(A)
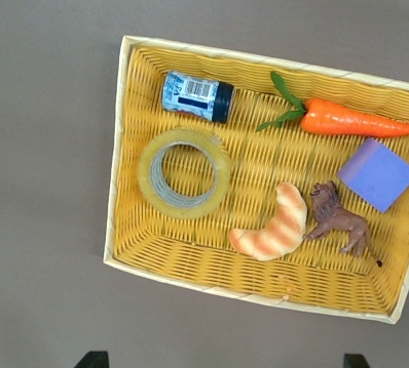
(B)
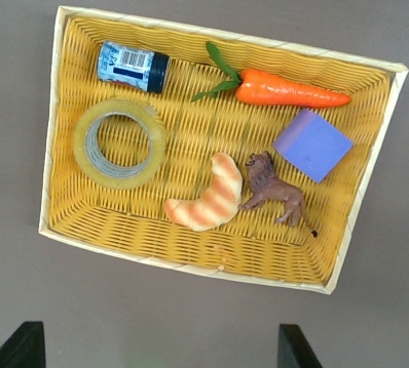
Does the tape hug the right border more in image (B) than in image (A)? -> no
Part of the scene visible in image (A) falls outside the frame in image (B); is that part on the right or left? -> left
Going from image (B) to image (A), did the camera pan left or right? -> left
